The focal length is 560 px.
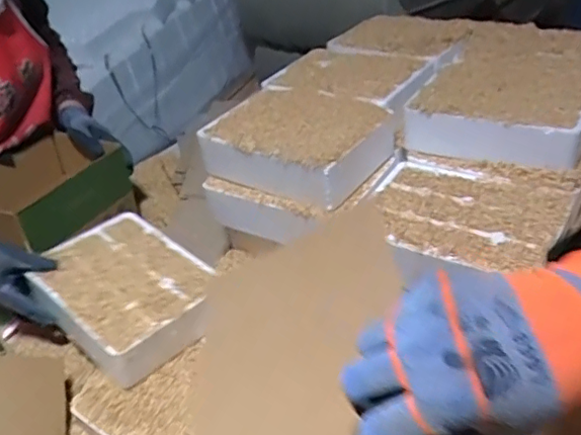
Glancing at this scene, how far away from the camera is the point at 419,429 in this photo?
262mm

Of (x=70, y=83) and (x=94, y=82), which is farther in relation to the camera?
(x=94, y=82)

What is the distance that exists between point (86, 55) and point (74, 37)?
0.198 ft

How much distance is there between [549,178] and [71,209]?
34.23 inches

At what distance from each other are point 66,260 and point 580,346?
702mm

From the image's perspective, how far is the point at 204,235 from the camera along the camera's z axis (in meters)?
1.05

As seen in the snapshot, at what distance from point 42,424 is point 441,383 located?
1.925ft

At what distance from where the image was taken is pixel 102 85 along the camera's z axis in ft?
5.84

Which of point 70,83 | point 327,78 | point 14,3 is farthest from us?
point 70,83

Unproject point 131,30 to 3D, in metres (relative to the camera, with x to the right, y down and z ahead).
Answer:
(-0.519, -0.608, 1.839)

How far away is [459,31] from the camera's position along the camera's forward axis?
0.98m

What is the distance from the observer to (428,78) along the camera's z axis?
873mm

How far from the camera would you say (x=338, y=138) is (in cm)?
76.3

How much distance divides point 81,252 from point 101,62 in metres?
1.17

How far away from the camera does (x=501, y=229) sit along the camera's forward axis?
27.15 inches

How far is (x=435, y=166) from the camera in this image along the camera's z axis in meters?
0.82

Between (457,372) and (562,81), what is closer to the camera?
(457,372)

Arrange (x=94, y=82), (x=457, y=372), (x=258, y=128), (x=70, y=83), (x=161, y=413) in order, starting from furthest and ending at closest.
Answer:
(x=94, y=82), (x=70, y=83), (x=258, y=128), (x=161, y=413), (x=457, y=372)

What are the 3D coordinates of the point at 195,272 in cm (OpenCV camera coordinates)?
(-13.1, 7.6, 78.1)

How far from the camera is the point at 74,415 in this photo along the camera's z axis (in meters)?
0.72

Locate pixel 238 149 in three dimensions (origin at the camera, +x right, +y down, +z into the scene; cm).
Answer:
(-7.3, -9.5, 78.7)

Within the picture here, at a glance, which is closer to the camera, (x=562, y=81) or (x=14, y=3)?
(x=562, y=81)

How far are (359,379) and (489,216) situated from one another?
0.48m
